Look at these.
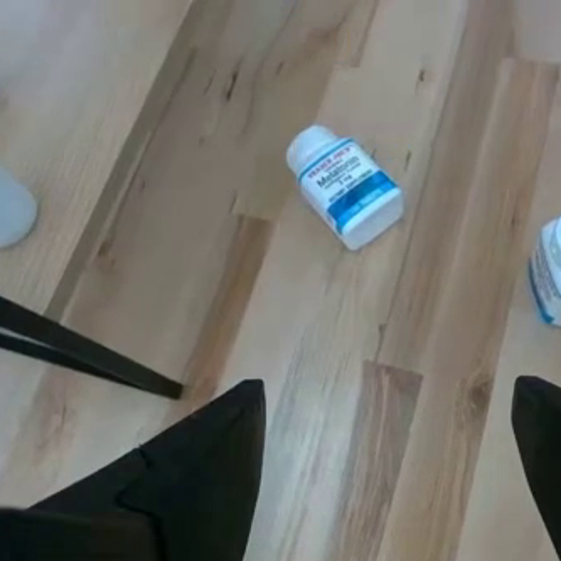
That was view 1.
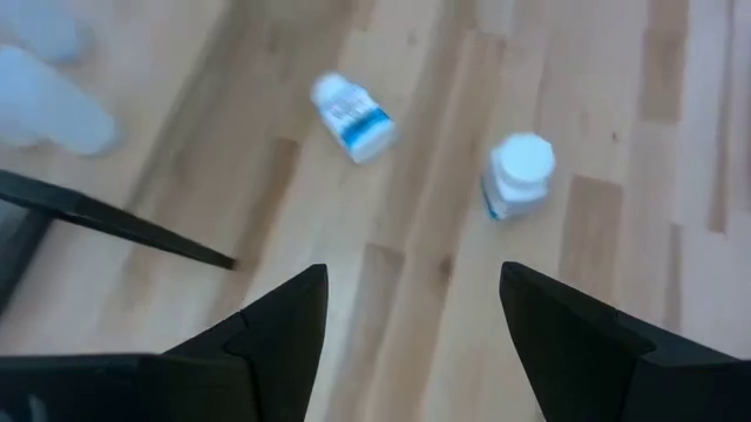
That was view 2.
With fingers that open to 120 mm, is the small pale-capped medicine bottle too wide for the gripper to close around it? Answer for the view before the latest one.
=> Nope.
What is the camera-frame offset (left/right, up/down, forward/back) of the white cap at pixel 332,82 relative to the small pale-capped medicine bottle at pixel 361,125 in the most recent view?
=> 29 mm to the left; 46 mm up; 21 mm forward.
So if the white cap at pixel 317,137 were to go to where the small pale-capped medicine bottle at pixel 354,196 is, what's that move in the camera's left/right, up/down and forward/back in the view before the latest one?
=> 25 mm to the right; 46 mm down; 21 mm back.
